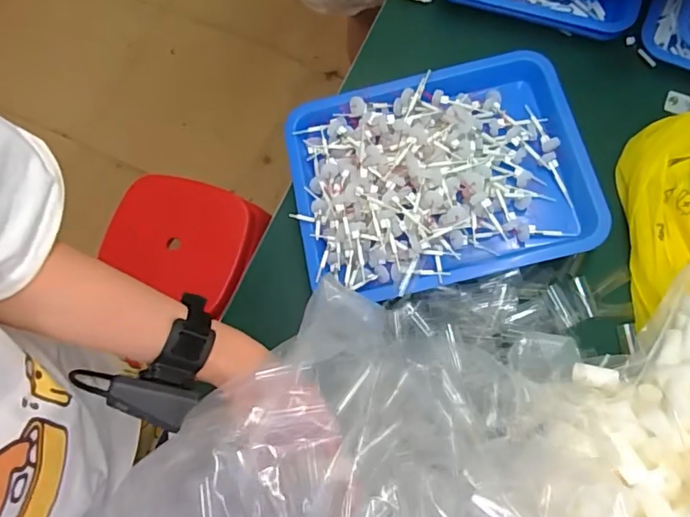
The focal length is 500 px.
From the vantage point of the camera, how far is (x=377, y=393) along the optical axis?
448 mm

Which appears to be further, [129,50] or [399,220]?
[129,50]

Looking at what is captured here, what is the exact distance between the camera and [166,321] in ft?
1.39

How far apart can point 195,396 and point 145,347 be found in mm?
57

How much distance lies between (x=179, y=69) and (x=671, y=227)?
1.56 m

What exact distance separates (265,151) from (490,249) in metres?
1.09

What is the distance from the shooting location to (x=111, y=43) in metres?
1.76

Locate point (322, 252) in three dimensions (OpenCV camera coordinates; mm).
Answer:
(-24, -7, 572)

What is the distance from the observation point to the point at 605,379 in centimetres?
46.0

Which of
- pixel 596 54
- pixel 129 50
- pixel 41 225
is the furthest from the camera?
pixel 129 50

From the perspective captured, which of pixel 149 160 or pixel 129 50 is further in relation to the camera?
pixel 129 50

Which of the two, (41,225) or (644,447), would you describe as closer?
(41,225)

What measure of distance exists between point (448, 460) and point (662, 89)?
0.60 meters

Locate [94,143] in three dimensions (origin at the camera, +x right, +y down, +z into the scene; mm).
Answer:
(-759, -354, 1600)

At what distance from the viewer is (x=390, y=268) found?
567 mm

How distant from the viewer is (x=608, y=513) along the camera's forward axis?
36.6cm

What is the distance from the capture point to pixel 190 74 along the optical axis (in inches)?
65.27

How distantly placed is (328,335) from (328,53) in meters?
1.28

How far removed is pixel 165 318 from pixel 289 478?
0.16 m

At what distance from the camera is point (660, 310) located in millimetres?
460

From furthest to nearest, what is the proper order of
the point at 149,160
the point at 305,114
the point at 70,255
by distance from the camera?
1. the point at 149,160
2. the point at 305,114
3. the point at 70,255

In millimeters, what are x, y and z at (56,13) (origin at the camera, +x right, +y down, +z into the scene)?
(-979, -840, 1802)

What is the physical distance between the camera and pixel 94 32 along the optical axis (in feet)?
5.87
